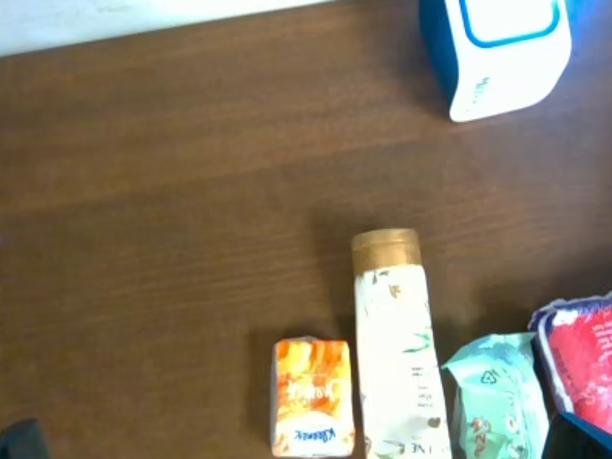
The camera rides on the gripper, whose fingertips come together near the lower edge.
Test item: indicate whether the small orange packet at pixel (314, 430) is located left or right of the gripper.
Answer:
Right, I think.
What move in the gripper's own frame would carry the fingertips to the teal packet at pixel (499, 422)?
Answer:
The gripper should go 12.6 centimetres right, 15.4 centimetres down and 16.9 centimetres forward.
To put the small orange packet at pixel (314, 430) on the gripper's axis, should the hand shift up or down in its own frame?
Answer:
Move the gripper down.
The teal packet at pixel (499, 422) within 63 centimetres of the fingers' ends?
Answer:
yes
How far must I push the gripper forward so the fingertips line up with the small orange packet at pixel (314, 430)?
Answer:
18.2 centimetres more.
